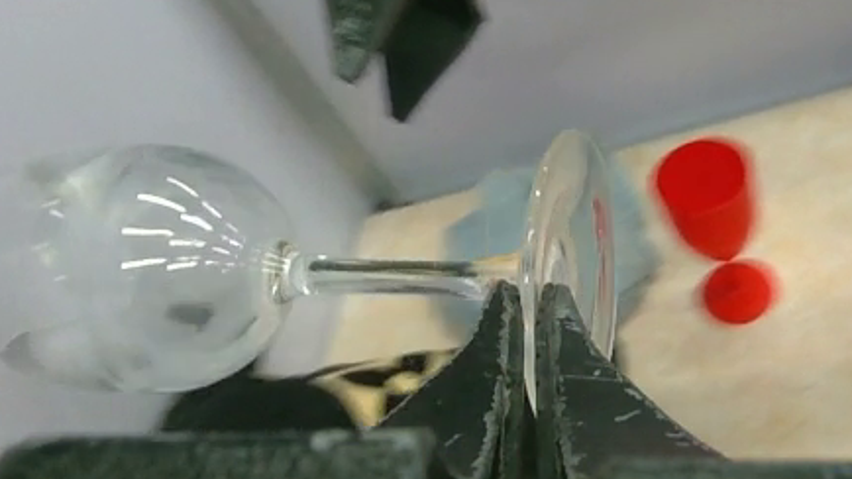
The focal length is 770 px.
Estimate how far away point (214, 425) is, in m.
0.616
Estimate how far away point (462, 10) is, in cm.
45.2
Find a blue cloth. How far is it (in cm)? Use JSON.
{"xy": [491, 230], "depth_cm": 84.8}
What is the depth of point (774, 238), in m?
0.763
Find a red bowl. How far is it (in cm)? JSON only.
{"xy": [705, 191], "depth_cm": 64.6}
